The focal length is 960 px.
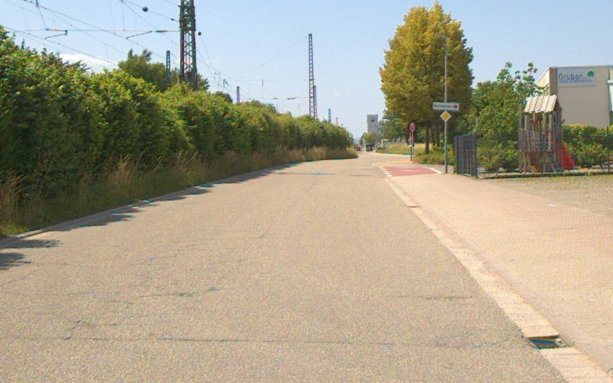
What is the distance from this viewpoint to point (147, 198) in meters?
25.3

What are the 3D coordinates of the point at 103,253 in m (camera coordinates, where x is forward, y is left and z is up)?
(13.28, 2.75, -0.80)

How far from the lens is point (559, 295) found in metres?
9.47

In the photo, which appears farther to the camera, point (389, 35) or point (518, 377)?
point (389, 35)

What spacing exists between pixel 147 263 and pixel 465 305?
478cm

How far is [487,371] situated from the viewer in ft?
21.3

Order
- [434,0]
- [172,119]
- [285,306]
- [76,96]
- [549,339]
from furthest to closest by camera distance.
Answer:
[434,0]
[172,119]
[76,96]
[285,306]
[549,339]

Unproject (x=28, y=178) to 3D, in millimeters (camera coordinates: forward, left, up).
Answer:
(18848, 5335, 248)

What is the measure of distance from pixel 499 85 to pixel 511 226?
53.4 meters

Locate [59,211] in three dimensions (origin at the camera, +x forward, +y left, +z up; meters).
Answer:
(19.42, 4.90, -0.36)

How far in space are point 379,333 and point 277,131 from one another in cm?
7108

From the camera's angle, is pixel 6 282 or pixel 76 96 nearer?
pixel 6 282

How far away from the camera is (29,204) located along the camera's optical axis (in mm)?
18422

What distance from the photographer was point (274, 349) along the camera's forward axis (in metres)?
7.16

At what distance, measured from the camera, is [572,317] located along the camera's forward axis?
26.9 ft

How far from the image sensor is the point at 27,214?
17.6m

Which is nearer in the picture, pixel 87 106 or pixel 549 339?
pixel 549 339

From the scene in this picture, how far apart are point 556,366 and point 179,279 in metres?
5.21

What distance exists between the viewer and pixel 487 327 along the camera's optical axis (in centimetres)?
814

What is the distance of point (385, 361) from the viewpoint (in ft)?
22.5

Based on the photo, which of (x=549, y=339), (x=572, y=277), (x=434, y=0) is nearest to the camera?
(x=549, y=339)

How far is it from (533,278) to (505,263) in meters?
1.26

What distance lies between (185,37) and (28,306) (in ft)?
145
